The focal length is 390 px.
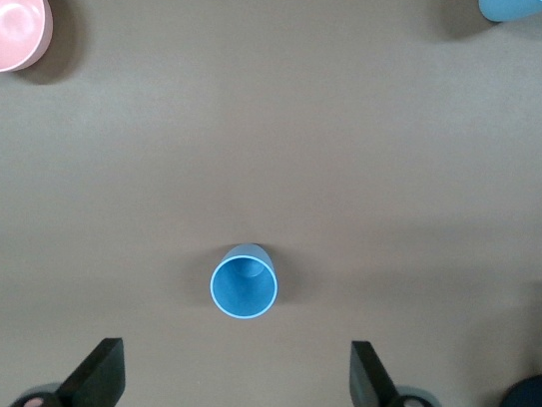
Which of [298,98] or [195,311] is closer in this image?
[298,98]

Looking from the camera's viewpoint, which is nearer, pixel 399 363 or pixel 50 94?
pixel 50 94

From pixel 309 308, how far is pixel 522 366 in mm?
334

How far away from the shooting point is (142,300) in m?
0.559

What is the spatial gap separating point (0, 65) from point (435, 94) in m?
0.564

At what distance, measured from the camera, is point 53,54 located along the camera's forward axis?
1.651ft

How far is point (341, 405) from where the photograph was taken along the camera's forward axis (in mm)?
586

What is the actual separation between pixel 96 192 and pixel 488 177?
21.28 inches

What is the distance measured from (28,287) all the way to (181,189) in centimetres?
27.5

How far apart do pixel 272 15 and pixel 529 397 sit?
0.634m

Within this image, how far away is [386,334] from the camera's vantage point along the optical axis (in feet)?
1.859

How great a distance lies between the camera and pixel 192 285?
55.5cm

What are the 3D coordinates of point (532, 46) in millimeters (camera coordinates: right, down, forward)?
(337, -203, 502)

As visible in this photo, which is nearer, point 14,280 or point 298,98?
point 298,98

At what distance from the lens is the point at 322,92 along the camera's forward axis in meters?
0.511

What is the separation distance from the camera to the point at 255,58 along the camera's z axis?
0.504 m

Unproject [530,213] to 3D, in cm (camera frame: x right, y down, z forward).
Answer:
(36.0, 1.5, 53.7)

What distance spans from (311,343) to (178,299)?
0.208 meters

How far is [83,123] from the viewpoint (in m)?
0.518

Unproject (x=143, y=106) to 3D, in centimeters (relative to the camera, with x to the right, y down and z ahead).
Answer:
(-17.1, -13.0, 51.4)

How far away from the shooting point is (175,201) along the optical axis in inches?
21.06
